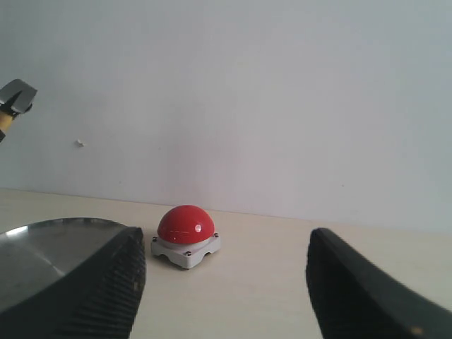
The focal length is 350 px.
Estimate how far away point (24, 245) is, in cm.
57.1
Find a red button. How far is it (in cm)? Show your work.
Position in the image: (187, 224)
Edge pixels: (159, 224), (213, 224)
Apparent size = 213 - 159 = 54 px
Physical size ≈ 8.5 cm
Depth = focal length * physical size / apparent size = 350 * 8.5 / 54 = 55.1 cm
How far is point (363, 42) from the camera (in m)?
0.58
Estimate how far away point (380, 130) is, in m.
0.62
